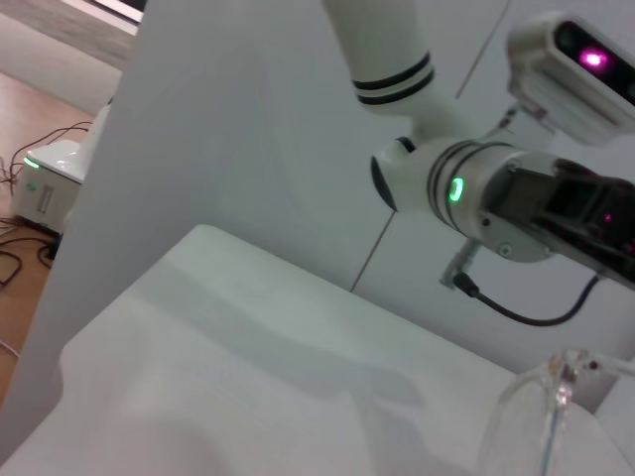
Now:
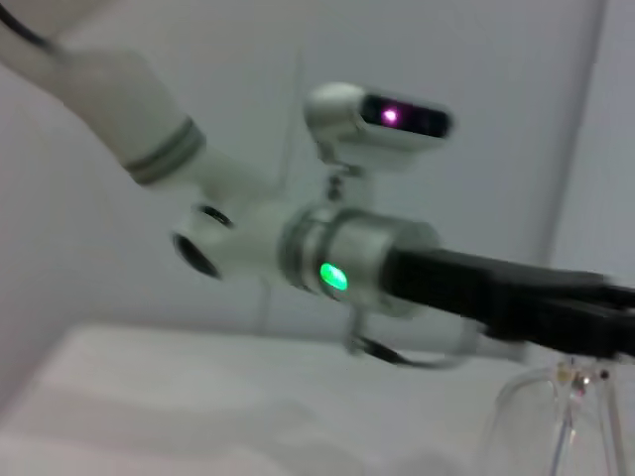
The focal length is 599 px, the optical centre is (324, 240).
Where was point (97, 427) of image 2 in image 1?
[213, 327]
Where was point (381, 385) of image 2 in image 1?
[461, 388]
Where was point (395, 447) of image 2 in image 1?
[465, 449]
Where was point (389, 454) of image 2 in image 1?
[459, 453]
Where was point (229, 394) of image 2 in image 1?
[325, 342]
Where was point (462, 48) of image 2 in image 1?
out of view
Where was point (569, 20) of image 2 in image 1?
out of view
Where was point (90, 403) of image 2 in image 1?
[210, 303]
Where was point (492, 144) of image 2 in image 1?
out of view
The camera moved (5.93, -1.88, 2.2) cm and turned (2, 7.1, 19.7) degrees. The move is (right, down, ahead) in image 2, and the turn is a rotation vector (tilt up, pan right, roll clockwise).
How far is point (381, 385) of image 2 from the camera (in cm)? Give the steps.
Match in image 1: (461, 388)
Lens distortion: small
With the camera's turn undone = (461, 388) rotated by (-2, -7.1, -19.7) degrees = (431, 364)
Disparity in x = 431 - 381 = 50 px
Pixels from centre = 431 - 324 = 107 px
Depth = (focal length * move right - pixels from centre * move ahead) / disparity = (599 * 5.93 - 107 * 2.2) / 50 = (3552.07 - 235.4) / 50 = 3316.67 / 50 = 66.3 cm
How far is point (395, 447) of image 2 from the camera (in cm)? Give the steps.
Match in image 1: (465, 449)
Lens distortion: small
With the camera's turn undone = (465, 449) rotated by (-2, -7.1, -19.7) degrees = (455, 420)
Disparity in x = 455 - 395 = 60 px
Pixels from centre = 455 - 324 = 131 px
Depth = (focal length * move right - pixels from centre * move ahead) / disparity = (599 * 5.93 - 131 * 2.2) / 60 = (3552.07 - 288.2) / 60 = 3263.87 / 60 = 54.4 cm
